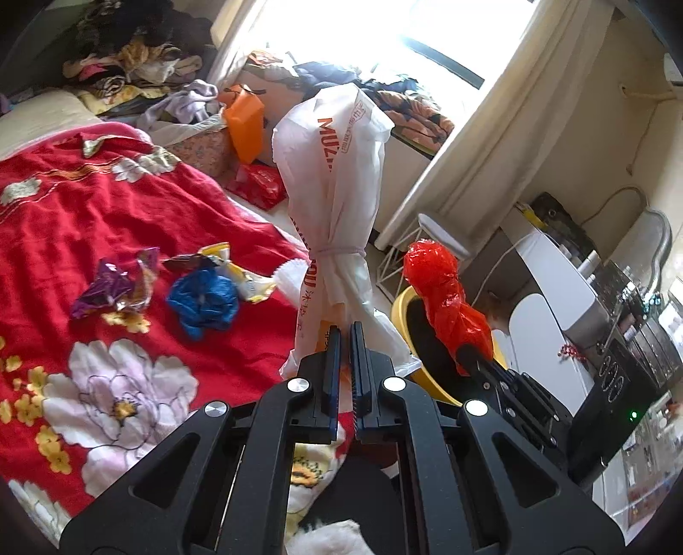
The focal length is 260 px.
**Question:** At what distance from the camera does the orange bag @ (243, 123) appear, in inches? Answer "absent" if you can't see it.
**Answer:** 46.1 in

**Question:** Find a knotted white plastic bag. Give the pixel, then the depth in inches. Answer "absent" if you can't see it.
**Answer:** (337, 183), 4.3 in

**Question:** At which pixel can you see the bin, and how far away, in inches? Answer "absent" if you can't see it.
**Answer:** (401, 303), 15.5 in

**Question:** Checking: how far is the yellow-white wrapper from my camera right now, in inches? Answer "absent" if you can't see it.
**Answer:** 10.5 in

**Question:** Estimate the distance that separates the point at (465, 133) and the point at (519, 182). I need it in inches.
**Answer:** 16.5 in

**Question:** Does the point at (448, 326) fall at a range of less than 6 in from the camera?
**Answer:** no

